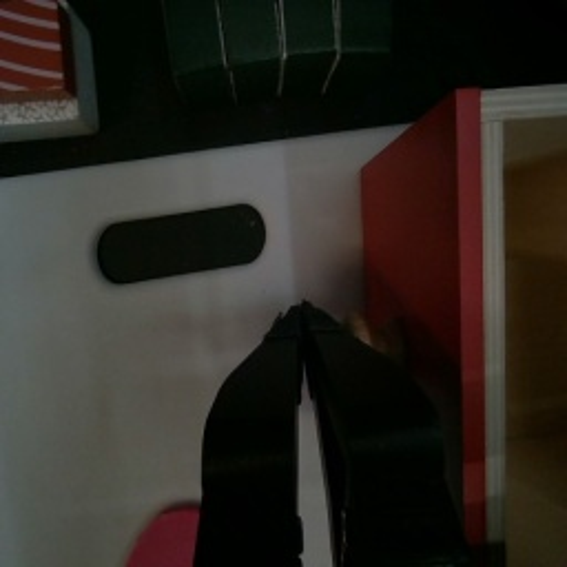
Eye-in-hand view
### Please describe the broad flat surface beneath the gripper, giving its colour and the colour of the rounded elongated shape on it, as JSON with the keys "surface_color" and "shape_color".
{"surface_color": "white", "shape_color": "black"}

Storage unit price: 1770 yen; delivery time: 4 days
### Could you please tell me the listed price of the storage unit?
The storage unit is priced at 1770 yen.

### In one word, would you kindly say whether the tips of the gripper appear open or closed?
Closed

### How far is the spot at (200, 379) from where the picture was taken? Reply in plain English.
I'd estimate 0.189 m.

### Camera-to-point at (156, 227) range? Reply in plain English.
Roughly 0.183 m from the viewpoint.

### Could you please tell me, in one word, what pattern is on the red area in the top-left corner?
Stripes

